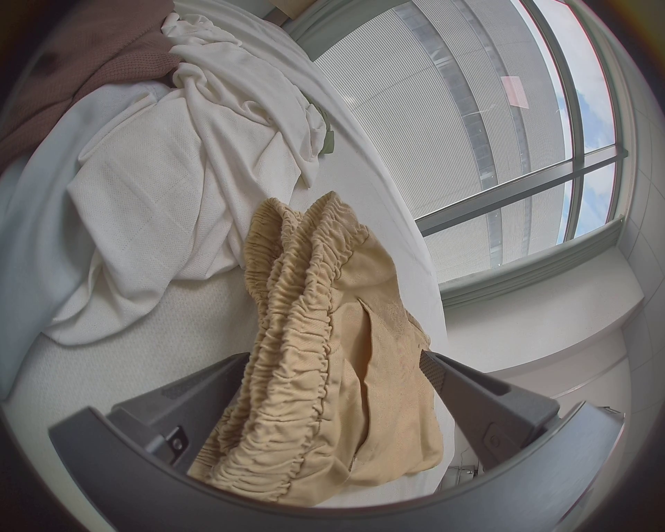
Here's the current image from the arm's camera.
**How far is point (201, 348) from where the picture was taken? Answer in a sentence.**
The camera sees point (201, 348) at a depth of 7.4 cm.

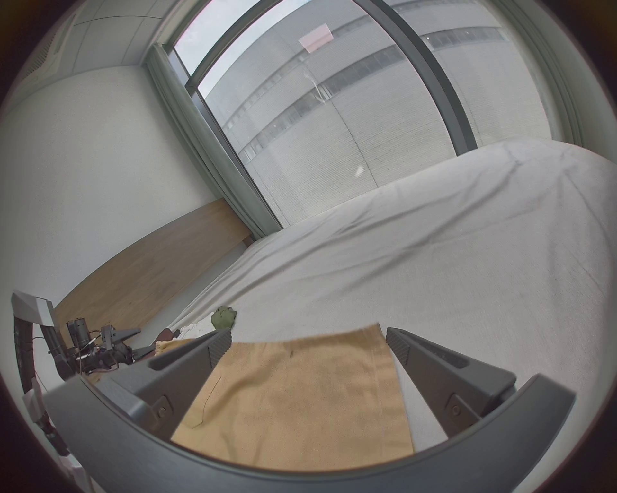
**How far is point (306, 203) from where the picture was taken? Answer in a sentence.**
The camera sees point (306, 203) at a depth of 117.5 cm.

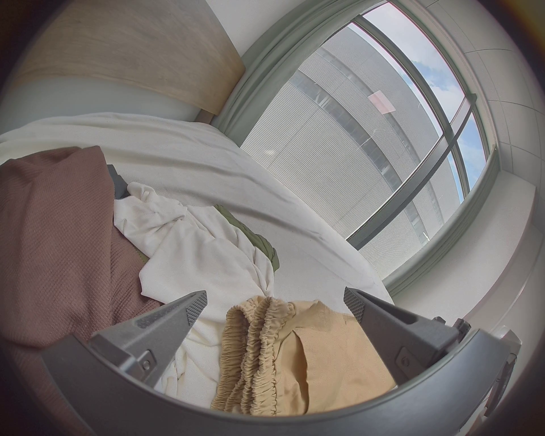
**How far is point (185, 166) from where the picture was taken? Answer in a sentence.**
The camera sees point (185, 166) at a depth of 32.9 cm.

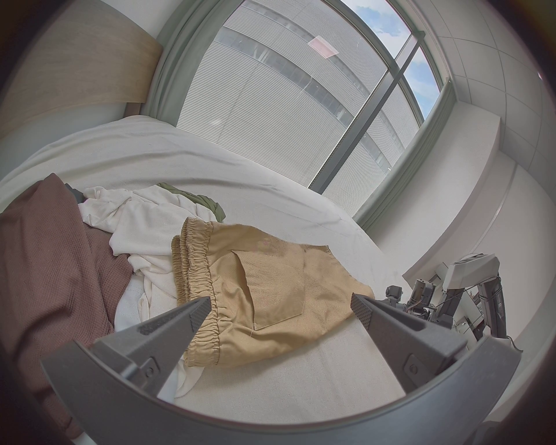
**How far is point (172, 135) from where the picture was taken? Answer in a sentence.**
The camera sees point (172, 135) at a depth of 60.6 cm.

